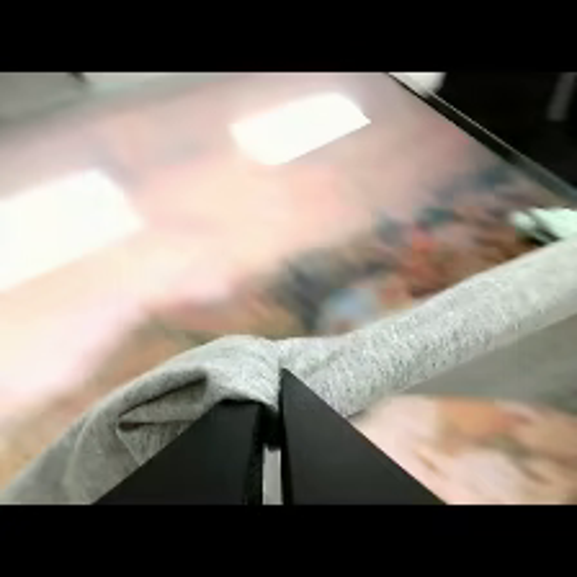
farther from lens, pixel 96,369 or pixel 310,222:
pixel 310,222
pixel 127,323 depth:
79 centimeters
pixel 168,207 observed depth:
94 centimeters
